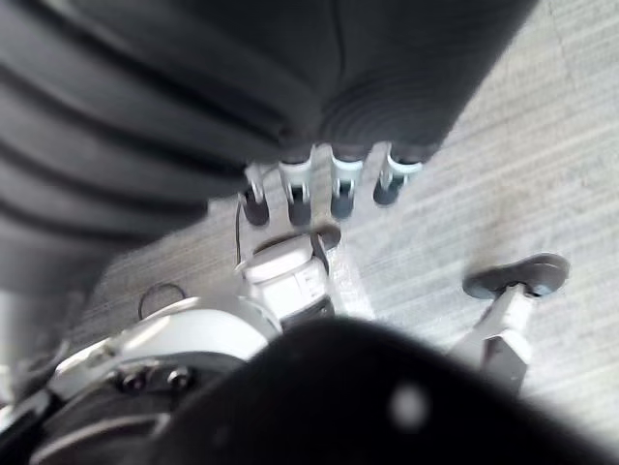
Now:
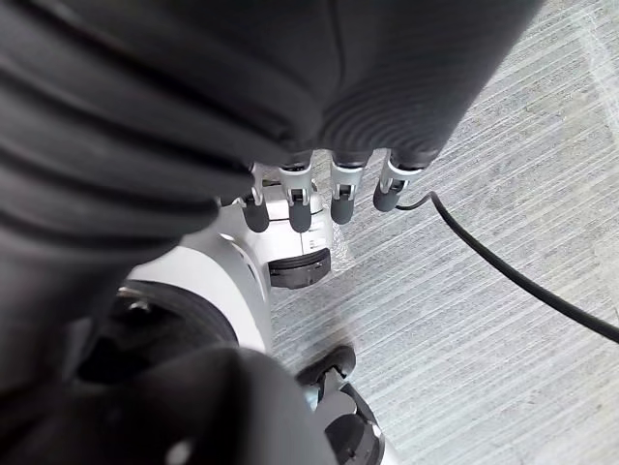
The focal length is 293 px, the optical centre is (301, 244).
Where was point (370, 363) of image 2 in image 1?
hidden
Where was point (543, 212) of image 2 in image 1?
[585, 290]
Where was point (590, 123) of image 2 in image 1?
out of view
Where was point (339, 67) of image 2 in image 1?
on the gripper
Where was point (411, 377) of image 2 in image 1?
hidden
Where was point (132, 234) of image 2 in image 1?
on the gripper
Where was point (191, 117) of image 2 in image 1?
on the gripper
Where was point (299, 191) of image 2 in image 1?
on the gripper
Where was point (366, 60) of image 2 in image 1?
on the gripper
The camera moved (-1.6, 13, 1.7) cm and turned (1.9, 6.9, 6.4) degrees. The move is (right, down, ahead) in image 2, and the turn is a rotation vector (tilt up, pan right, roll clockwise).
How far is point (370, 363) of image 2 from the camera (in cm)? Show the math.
Same point in image 1: hidden, so can't triangulate
Estimated depth ≈ 73.9 cm
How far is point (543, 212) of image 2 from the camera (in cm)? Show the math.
Same point in image 1: (585, 290)
Lens distortion: small
Corrected for the turn = (585, 290) rotated by (-1.9, -6.9, -6.4) degrees = (528, 268)
Shift in y = 268 - 212 = 56 px
Pixels from centre = 268 - 244 = 24 px
Depth = (focal length * move down - pixels from centre * move ahead) / shift = (293 * 13 - 24 * 1.7) / 56 = (3809 - 40.8) / 56 = 3768.2 / 56 = 67.3 cm
